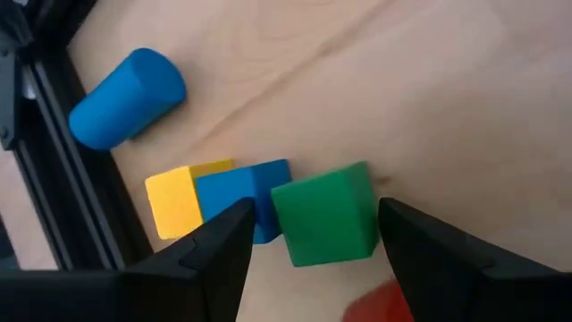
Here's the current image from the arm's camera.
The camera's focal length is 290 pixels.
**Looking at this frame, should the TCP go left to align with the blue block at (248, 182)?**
Yes

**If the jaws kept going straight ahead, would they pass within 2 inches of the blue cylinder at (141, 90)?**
No

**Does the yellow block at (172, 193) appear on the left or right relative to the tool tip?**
I'd say left.

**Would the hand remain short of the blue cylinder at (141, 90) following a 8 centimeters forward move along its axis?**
No

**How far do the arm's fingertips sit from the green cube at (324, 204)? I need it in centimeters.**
Approximately 1.6 centimeters.

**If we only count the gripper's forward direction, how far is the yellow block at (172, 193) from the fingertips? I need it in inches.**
Still 0.7 inches.

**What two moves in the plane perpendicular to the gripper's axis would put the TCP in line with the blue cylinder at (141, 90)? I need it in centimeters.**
Shift 7.8 centimeters to the left and 4.2 centimeters up.

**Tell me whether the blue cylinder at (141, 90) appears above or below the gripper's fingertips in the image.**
In the image, the blue cylinder at (141, 90) is above the gripper's fingertips.

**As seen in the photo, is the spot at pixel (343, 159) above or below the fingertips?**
In the photo, the spot at pixel (343, 159) is above the fingertips.

